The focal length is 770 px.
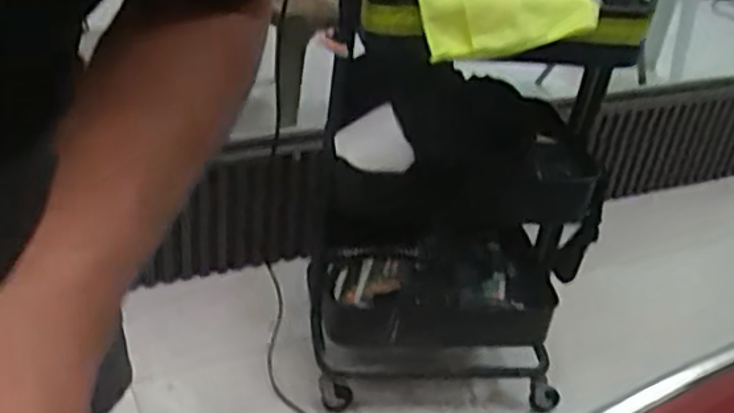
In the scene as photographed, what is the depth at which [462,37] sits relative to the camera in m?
1.037

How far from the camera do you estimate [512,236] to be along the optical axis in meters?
1.616

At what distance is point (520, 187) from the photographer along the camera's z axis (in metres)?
1.609

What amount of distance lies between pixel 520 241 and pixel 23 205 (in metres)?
1.160

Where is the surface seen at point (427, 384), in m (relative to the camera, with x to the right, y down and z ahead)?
(0.124, 0.363, 1.579)

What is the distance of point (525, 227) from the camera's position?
158.6cm

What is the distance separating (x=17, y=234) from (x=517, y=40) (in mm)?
707

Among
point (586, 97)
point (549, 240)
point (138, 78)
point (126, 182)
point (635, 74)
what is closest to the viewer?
point (126, 182)

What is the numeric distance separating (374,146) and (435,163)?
51.0 cm

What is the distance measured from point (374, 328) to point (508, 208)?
1.351 ft

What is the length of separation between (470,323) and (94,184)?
1.311 meters

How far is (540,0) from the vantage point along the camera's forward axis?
1.083m

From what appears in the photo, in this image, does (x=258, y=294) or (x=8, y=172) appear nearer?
(x=8, y=172)

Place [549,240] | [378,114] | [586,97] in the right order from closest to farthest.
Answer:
1. [378,114]
2. [586,97]
3. [549,240]

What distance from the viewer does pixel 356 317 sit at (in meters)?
1.453

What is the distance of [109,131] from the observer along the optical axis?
35.9 centimetres

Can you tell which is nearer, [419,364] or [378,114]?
[378,114]

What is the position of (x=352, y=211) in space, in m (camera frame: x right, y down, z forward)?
(-0.034, 0.011, 1.833)

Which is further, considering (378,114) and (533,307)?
(533,307)

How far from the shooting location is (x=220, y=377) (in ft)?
4.695

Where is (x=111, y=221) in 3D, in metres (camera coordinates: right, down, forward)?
(-0.109, 0.007, 0.327)

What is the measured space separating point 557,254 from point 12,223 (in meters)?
1.143

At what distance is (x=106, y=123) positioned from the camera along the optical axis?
36.4 cm
